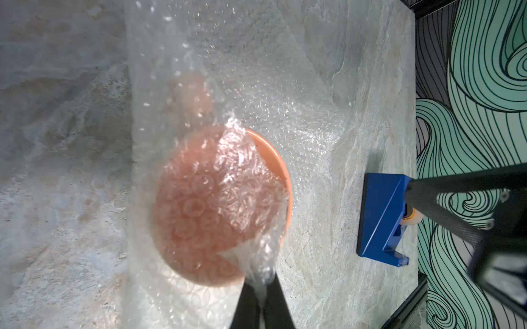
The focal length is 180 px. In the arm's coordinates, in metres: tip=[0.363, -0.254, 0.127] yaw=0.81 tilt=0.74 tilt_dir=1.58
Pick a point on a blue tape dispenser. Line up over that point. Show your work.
Blue tape dispenser: pixel (382, 219)
Where the gripper would land: (199, 220)
Offset right in the image ≈ 0.317 m
Offset up in the image ≈ -0.037 m
Image right, in the arm's axes = (cos(yaw), sin(yaw)) = (cos(0.81), sin(0.81)) = (0.689, 0.724)
Image up, in the arm's axes = (-sin(yaw), cos(yaw)) = (-0.724, 0.689)
Move = offset right * image right + offset up * image up = 0.317 * (0.689, 0.724) + (-0.037) * (-0.724, 0.689) = (0.245, 0.204) m
New position = tip + move = (0.363, -0.254) + (0.245, 0.204) = (0.608, -0.050) m
Distance to move = sqrt(0.245^2 + 0.204^2) = 0.319 m
Already lined up (within 0.02 m)? 0.319 >= 0.02, so no
